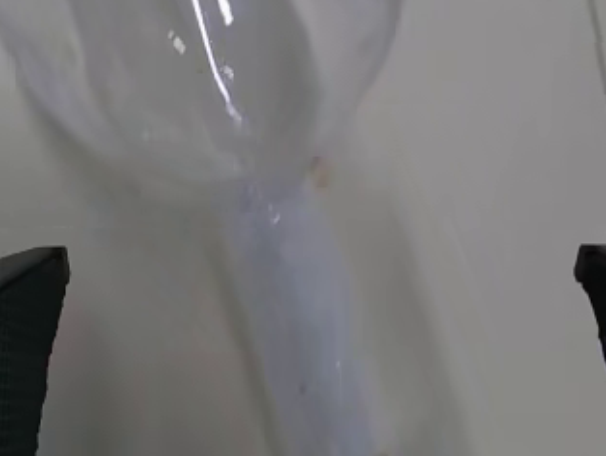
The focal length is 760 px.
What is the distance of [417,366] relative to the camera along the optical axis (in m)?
0.197

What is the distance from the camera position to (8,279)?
80mm

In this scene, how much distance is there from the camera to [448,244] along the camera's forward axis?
0.202m

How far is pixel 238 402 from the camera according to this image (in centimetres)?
16.9

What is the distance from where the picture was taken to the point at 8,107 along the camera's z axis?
0.144m

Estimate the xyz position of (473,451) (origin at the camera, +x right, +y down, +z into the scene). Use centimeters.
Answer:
(4.4, 5.8, 20.4)

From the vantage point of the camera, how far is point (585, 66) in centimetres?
23.5

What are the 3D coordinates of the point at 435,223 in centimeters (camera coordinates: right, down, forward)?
(3.4, -0.1, 19.9)

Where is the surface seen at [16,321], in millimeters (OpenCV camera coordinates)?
(-31, 10, 81)

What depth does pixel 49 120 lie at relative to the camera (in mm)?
148

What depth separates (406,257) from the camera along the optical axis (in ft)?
0.636

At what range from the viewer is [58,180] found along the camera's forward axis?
0.148 meters
